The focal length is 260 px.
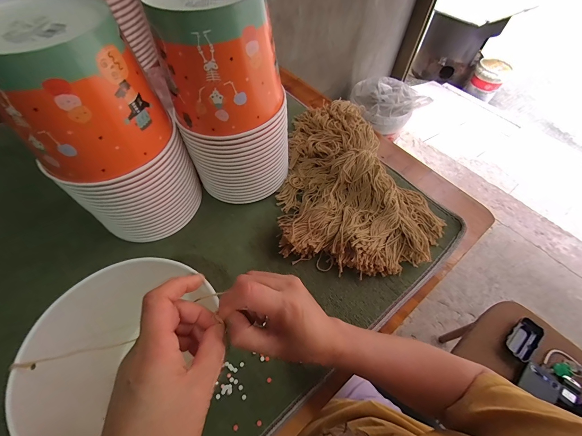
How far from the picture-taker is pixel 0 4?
0.829 feet

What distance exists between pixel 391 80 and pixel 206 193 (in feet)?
3.689

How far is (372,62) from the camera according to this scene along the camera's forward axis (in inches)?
53.85

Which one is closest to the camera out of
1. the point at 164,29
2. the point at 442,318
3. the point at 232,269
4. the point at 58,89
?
the point at 58,89

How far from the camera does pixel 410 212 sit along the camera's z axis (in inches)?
17.96

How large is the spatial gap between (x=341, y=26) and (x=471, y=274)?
1191 millimetres

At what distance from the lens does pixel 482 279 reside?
116.5cm

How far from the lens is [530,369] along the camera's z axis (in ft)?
1.957

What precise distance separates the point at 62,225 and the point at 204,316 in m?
0.389

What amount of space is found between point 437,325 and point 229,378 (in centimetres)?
100.3

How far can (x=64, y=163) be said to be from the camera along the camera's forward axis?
28.4cm

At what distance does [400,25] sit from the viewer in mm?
1310

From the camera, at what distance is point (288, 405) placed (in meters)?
0.318

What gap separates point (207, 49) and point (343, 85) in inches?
48.25

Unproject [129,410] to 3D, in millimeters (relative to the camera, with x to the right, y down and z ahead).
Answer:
(-94, 112, 154)

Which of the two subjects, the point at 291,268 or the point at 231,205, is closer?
the point at 291,268

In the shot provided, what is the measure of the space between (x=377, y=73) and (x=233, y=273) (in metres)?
1.449

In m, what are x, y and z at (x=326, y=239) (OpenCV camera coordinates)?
(0.055, 0.034, 0.416)

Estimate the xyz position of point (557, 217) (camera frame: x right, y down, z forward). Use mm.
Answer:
(1584, -1, 1571)

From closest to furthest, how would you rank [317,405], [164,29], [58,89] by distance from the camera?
[58,89] < [164,29] < [317,405]

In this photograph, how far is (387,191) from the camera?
423 mm

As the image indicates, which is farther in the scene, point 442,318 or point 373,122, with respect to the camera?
point 373,122

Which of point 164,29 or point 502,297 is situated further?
point 502,297
